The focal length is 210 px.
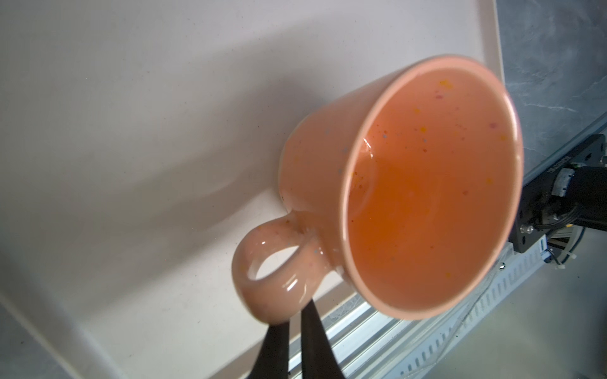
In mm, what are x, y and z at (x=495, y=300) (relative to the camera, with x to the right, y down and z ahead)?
(255, 137, 270)

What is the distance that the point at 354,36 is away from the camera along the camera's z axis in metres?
0.16

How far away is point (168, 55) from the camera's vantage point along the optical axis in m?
0.12

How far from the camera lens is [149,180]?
126mm

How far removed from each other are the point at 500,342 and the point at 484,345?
3.4 cm

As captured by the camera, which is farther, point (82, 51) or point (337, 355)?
point (337, 355)

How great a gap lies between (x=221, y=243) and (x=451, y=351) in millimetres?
300

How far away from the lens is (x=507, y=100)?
0.08 metres

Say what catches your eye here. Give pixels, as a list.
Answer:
- peach-orange cup [427,183]

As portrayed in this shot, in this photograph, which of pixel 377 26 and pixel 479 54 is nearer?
pixel 377 26

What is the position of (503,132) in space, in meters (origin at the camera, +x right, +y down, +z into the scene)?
(0.085, -0.020, 0.087)

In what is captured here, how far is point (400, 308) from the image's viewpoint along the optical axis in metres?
0.08

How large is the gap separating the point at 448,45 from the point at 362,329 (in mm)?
255

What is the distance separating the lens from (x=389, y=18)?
0.535 ft

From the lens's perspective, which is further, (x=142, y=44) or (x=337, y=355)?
(x=337, y=355)

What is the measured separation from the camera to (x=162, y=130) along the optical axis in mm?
125

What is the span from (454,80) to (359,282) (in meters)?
0.08

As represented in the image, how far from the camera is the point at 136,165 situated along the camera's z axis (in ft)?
0.40
